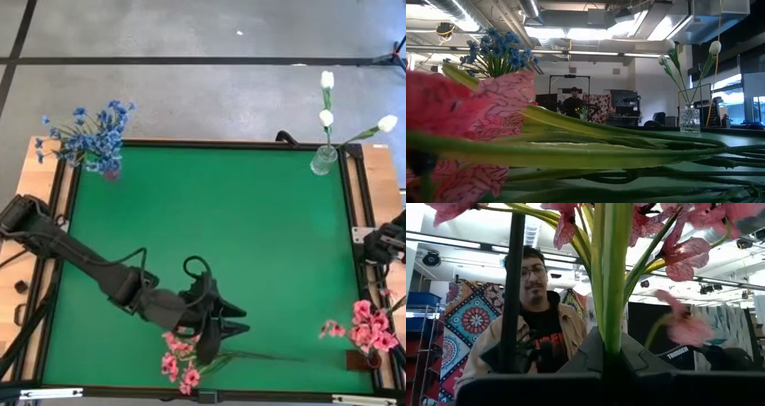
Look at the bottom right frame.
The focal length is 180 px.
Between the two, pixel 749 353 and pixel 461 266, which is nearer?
pixel 749 353

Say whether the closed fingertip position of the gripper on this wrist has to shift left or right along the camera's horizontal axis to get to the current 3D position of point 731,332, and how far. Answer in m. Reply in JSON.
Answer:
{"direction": "right", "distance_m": 2.210}

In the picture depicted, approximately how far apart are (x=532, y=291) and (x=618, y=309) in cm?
77.9

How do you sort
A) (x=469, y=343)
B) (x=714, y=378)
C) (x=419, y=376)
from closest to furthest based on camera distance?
(x=714, y=378), (x=469, y=343), (x=419, y=376)

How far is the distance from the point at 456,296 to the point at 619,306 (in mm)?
1793

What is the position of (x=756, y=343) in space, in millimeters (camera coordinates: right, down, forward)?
(2732, 644, 2873)

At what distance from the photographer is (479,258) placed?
3638mm

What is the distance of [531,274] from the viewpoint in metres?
0.802

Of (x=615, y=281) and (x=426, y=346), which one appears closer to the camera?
(x=615, y=281)

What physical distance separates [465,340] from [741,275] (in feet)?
15.511

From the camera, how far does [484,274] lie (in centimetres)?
384.7

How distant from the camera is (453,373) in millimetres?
1371

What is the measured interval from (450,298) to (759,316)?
14.515 feet

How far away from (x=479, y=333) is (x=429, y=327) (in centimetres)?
187.3

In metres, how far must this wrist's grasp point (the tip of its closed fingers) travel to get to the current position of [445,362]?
1.707

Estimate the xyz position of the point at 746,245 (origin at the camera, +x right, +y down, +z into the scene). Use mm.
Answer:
(2747, -971, 3058)

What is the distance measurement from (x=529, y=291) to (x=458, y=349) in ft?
3.430

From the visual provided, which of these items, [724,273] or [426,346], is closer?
[426,346]

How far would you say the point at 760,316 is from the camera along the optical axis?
10.134 ft

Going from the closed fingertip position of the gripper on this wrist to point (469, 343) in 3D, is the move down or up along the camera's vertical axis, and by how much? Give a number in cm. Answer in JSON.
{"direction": "down", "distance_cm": 30.8}

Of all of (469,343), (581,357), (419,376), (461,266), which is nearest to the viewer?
(581,357)

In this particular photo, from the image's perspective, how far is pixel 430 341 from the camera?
2.634m

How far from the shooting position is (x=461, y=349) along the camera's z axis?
1.427 metres

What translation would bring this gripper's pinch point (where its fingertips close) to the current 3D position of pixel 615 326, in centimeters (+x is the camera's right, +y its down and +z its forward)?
(0.3, -0.8, -2.9)

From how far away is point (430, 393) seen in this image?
8.075 feet

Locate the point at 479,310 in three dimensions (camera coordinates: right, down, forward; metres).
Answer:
(-0.910, 0.058, 1.558)

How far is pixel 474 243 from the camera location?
301.5 cm
